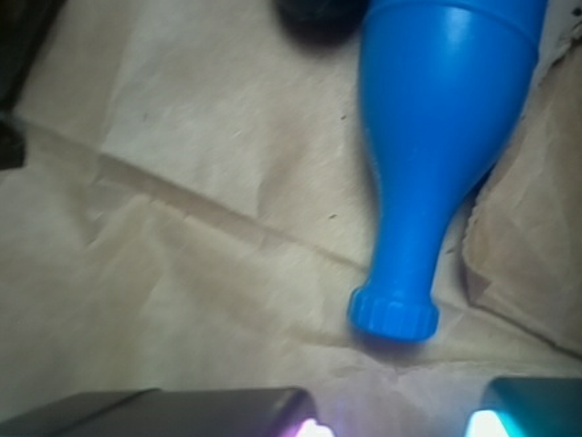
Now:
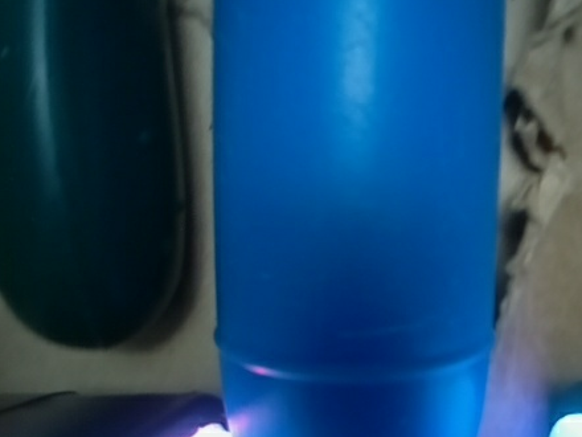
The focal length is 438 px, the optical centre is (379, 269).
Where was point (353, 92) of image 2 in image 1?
out of view
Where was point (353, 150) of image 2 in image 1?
out of view
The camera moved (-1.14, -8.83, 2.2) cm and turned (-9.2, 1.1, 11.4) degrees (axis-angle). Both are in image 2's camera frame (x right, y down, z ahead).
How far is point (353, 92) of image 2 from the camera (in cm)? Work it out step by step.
Same point in image 1: out of view, so can't triangulate
Estimated depth: about 4.9 cm
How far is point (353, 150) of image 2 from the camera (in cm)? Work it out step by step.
Same point in image 1: out of view, so can't triangulate
Estimated depth: about 5.0 cm
